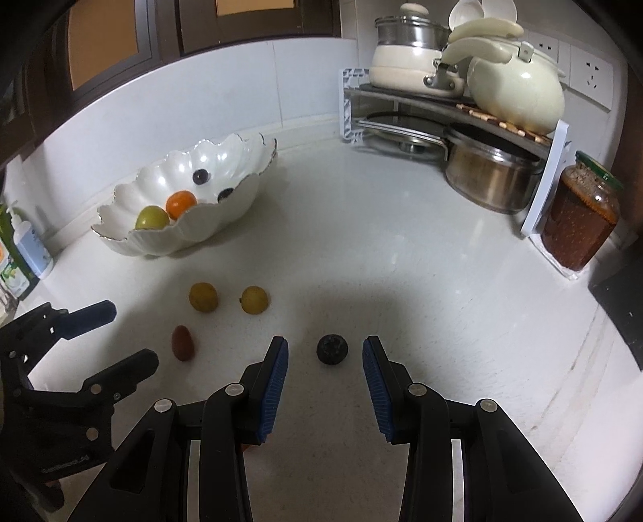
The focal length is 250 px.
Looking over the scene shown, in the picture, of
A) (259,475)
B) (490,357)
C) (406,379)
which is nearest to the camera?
(406,379)

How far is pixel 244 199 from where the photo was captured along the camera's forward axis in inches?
9.47

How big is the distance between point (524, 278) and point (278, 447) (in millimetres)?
283

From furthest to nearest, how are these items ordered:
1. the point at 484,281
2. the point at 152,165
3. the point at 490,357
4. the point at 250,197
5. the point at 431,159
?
the point at 431,159
the point at 152,165
the point at 250,197
the point at 484,281
the point at 490,357

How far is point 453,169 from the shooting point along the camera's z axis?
314 millimetres

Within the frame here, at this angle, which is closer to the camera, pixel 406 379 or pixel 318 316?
pixel 406 379

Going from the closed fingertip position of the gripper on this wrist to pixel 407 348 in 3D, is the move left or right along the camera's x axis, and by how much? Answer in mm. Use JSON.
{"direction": "right", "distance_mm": 60}

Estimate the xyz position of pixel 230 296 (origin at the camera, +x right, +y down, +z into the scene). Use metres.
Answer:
(-0.086, 0.018, 0.213)

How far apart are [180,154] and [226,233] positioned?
0.769 ft

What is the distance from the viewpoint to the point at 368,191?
32.5 centimetres

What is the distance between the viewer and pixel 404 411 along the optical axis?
2.70 inches

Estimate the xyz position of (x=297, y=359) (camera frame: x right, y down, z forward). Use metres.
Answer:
(-0.020, 0.060, 0.171)

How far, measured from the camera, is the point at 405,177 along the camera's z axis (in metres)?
0.358

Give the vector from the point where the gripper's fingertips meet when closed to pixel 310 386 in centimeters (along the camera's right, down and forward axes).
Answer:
(-1.1, 3.8, 2.8)

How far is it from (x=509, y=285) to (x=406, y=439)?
0.221 meters

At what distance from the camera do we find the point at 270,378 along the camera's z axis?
0.086m

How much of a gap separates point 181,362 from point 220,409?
0.136 m

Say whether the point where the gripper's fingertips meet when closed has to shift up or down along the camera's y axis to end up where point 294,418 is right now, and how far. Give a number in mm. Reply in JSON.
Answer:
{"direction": "down", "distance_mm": 56}

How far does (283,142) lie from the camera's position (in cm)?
45.8

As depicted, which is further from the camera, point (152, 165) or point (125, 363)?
point (152, 165)

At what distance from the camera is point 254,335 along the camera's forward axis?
18.5 cm

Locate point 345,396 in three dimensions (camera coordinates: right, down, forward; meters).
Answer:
(0.013, 0.080, 0.151)

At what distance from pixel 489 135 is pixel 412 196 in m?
0.151

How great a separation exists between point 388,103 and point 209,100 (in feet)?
1.269

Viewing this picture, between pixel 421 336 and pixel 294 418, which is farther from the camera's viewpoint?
pixel 421 336

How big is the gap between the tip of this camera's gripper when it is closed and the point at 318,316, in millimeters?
67

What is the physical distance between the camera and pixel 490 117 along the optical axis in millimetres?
216
